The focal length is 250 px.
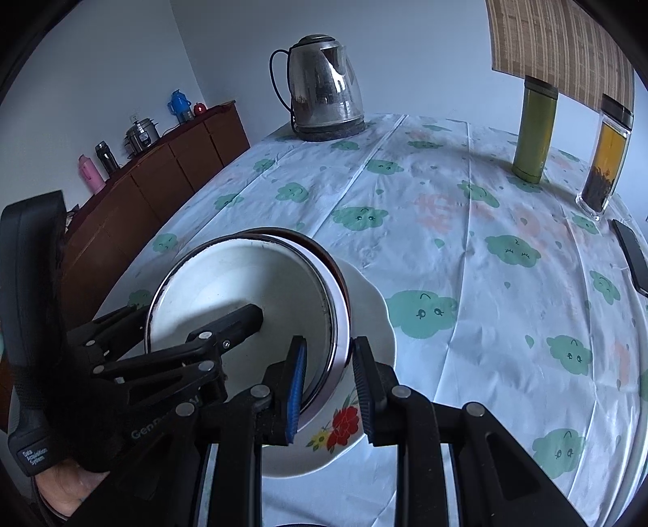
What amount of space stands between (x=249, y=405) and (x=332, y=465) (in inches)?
4.60

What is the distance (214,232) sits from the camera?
0.33 meters

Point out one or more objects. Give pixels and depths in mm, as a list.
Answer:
- white enamel bowl [242,284]: 152 mm
- floral plate [366,295]: 176 mm

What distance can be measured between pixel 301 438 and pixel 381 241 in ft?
0.68

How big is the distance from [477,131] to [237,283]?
617mm

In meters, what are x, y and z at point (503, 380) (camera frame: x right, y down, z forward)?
(0.141, 0.080, 0.149)

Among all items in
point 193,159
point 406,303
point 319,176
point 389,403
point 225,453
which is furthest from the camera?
point 193,159

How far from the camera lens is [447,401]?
6.01 inches

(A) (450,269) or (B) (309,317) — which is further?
(A) (450,269)

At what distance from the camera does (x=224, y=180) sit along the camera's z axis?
1.474 feet

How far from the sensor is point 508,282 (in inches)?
7.91

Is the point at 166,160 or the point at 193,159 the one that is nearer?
the point at 166,160

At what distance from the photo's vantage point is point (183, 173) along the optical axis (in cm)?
165.3

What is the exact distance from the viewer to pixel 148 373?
0.288ft

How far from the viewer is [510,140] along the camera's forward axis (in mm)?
399

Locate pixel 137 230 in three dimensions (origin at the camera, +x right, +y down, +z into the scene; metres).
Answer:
(-1.412, -0.361, 1.436)

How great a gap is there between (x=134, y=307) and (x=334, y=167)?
1.160 ft

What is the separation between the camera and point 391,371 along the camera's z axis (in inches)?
3.71
